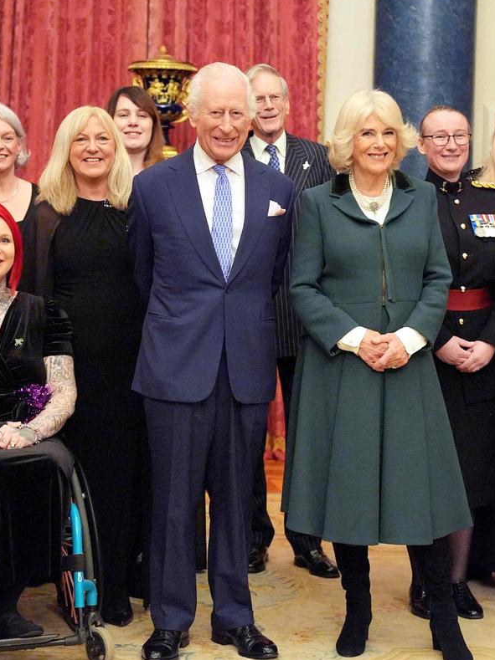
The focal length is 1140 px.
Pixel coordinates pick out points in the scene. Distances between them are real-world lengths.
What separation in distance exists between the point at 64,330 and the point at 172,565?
773mm

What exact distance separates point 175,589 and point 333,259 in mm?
1054

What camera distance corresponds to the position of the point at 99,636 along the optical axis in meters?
3.17

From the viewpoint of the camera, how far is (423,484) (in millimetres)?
3200

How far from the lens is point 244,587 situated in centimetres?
335

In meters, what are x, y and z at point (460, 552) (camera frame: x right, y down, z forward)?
(0.70, 0.73, 3.73)

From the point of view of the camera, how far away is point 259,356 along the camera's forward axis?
10.8ft

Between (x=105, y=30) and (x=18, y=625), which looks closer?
(x=18, y=625)

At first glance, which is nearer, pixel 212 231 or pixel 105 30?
pixel 212 231

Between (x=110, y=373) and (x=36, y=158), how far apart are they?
9.67 feet

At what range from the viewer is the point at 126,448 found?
3.61 m

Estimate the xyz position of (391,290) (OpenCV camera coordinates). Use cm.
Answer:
(41, -11, 325)

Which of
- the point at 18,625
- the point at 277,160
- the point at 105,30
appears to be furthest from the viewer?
the point at 105,30

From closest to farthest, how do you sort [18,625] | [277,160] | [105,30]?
[18,625], [277,160], [105,30]

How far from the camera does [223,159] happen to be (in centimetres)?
328

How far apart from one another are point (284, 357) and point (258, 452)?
2.05 ft

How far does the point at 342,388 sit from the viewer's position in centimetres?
323

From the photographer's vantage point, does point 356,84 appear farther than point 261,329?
Yes

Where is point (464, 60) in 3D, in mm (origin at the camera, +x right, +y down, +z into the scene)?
(1137, -1414, 5988)

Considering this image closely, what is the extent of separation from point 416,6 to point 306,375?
3.28 metres

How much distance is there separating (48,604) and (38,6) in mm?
3567

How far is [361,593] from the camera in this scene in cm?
331

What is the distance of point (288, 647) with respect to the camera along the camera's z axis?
340 cm
